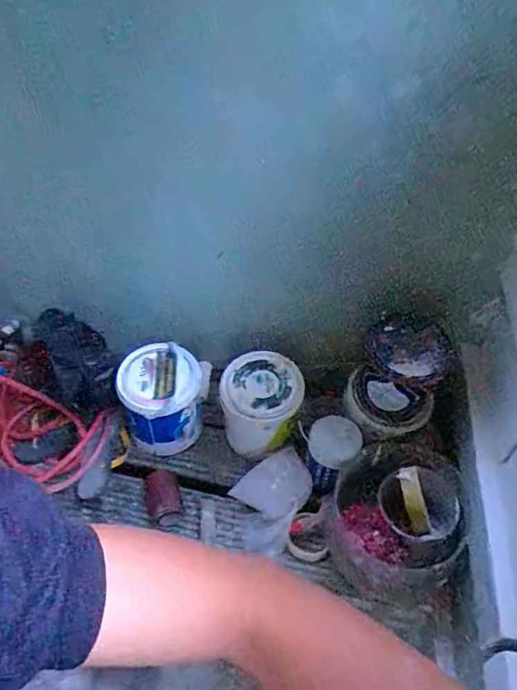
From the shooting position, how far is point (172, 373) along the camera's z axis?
1.09m

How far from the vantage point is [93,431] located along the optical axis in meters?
1.14

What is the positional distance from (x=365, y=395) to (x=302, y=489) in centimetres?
25.7

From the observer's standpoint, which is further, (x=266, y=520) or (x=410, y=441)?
(x=266, y=520)

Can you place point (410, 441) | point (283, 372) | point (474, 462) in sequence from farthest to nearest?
1. point (283, 372)
2. point (410, 441)
3. point (474, 462)

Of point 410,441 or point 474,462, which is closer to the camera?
point 474,462

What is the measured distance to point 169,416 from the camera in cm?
114.3

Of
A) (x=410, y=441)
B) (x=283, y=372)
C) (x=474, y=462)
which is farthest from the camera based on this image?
(x=283, y=372)

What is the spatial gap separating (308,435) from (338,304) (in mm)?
310

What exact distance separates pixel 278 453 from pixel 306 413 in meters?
0.12

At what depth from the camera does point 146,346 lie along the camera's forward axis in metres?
1.15

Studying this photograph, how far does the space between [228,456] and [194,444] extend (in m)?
0.09

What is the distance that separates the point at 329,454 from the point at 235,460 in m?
0.23

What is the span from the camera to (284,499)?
113.0 centimetres

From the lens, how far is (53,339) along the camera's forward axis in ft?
3.83

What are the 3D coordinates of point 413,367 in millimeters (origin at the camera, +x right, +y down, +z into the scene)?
(303, 44, 989)

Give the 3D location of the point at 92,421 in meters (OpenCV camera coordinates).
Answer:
(-0.377, 0.174, 1.140)

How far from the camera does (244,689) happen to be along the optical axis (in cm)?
130.8

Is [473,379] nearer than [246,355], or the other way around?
[473,379]

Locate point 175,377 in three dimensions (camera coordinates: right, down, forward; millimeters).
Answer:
(-179, 69, 1084)

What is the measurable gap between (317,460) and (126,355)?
49.2 cm

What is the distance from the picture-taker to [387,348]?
1003 millimetres

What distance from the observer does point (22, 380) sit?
3.880 feet
